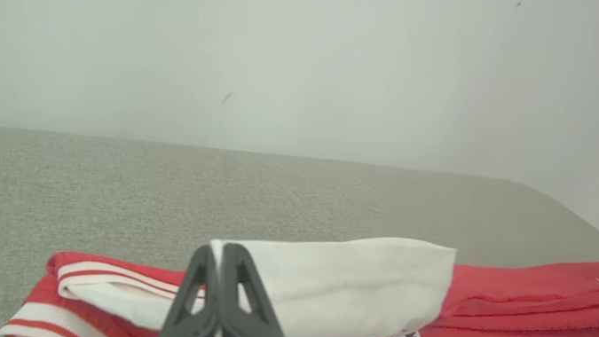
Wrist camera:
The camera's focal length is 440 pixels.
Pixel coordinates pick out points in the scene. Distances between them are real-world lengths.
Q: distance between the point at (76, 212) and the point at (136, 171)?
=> ~3.1 inches
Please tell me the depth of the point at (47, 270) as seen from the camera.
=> ~7.2 inches
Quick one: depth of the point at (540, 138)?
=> ~34.1 inches
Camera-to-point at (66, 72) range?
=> ~17.8 inches
